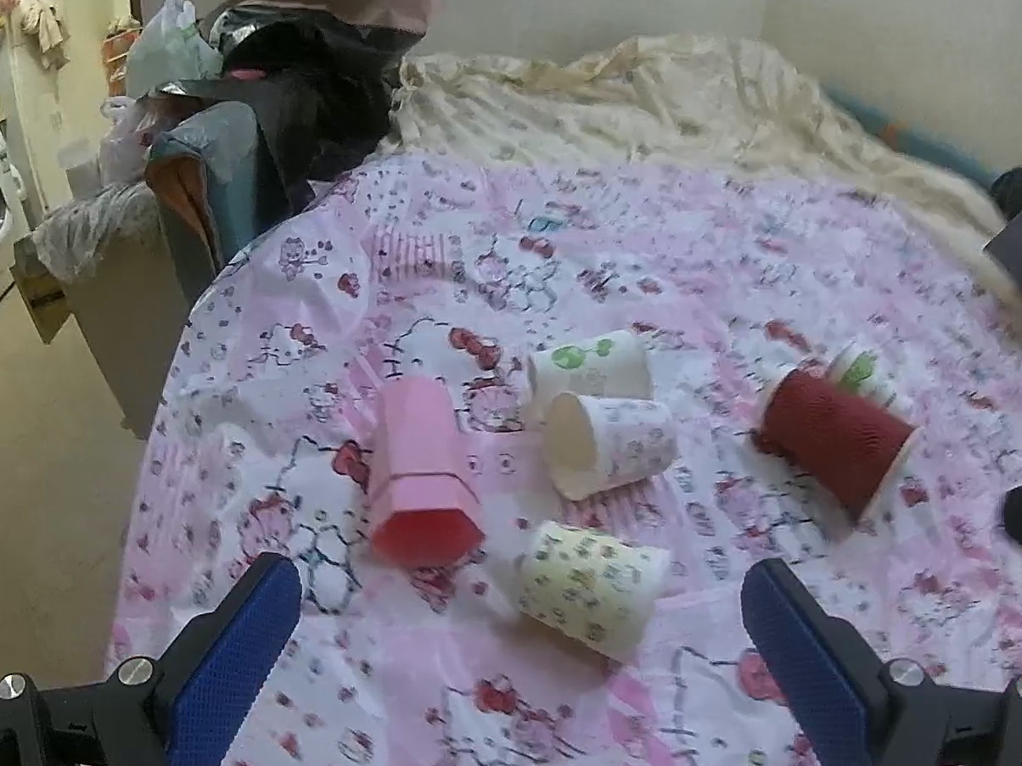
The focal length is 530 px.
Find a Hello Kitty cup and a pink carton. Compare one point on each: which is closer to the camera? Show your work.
Hello Kitty cup: at (598, 442), depth ≈ 31.4 cm
Pink carton: at (423, 507), depth ≈ 27.5 cm
Compare the depths: 27.5 < 31.4
Closer to the camera: pink carton
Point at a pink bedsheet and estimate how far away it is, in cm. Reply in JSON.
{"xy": [429, 740], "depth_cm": 22.4}
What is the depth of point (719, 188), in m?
0.821
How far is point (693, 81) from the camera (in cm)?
123.1
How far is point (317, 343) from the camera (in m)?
0.441
